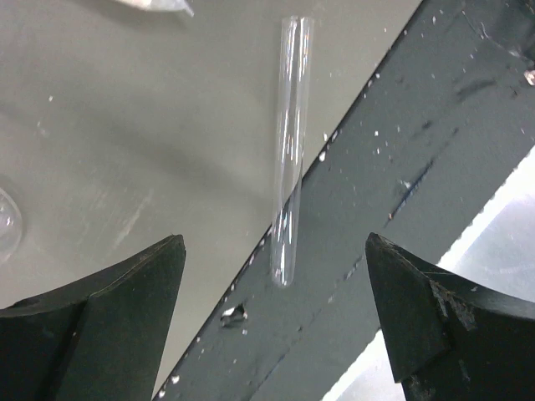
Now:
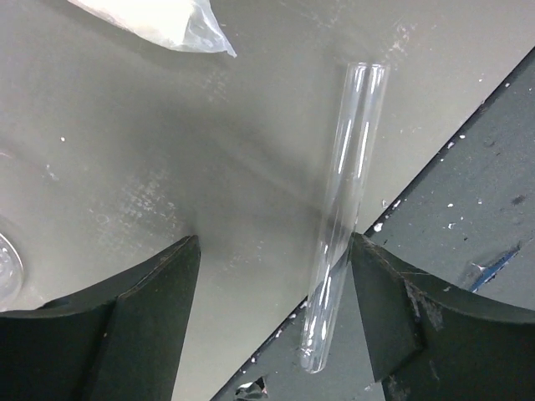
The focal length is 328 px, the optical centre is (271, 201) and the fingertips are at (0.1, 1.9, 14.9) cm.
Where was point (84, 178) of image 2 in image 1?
[71, 133]
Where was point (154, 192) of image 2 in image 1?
[134, 142]
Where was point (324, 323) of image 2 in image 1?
[288, 247]
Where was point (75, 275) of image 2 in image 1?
[69, 224]
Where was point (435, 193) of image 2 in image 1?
[363, 124]
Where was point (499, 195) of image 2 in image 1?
[412, 122]
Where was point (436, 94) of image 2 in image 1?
[354, 43]
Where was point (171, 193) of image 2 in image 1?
[149, 141]
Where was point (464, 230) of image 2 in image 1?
[390, 154]
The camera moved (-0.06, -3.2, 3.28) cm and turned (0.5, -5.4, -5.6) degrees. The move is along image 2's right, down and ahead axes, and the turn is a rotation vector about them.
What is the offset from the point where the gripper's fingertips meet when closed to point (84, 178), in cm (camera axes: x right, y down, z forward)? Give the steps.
In image 1: (71, 133)
Lens distortion: small
With the camera's turn undone = (71, 133) rotated by (-0.5, 5.4, 5.6) degrees = (118, 123)
Disparity in y = 123 - 178 = -55 px
Pixels from centre = 123 - 201 = -78 px
Depth = (focal length × move down - pixels from centre × move ahead) / disparity = (328 × (-3.2) - (-78) × 3.28) / (-55) = (-1049.6 - (-255.84)) / (-55) = -793.76 / (-55) = 14.4 cm
Right of the camera = (x - centre x) × depth / focal length = (84 - 271) × 14.4 / 328 = -8.2 cm
Down from the camera = (y - centre y) × depth / focal length = (178 - 201) × 14.4 / 328 = -1.0 cm
Offset = (right, down, depth) - fingertips = (-8.2, -1.0, 14.4) - (0.1, 1.9, 14.9) = (-8.3, -2.9, -0.5) cm
Would closing now pinch that exact spot? no
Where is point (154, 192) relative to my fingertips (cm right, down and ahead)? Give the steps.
In image 1: (134, 142)
Lens distortion: small
With the camera's turn undone = (134, 142) rotated by (-0.5, 5.4, 5.6) degrees = (175, 136)
Disparity in y = 136 - 192 = -56 px
Pixels from centre = 136 - 201 = -65 px
Depth = (focal length × move down - pixels from centre × move ahead) / disparity = (328 × (-3.2) - (-65) × 3.28) / (-56) = (-1049.6 - (-213.2)) / (-56) = -836.4 / (-56) = 14.9 cm
Right of the camera = (x - centre x) × depth / focal length = (154 - 271) × 14.9 / 328 = -5.3 cm
Down from the camera = (y - centre y) × depth / focal length = (192 - 201) × 14.9 / 328 = -0.4 cm
Offset = (right, down, depth) - fingertips = (-5.3, -0.4, 14.9) - (0.1, 1.9, 14.9) = (-5.4, -2.3, 0.0) cm
Would closing now pinch that exact spot? no
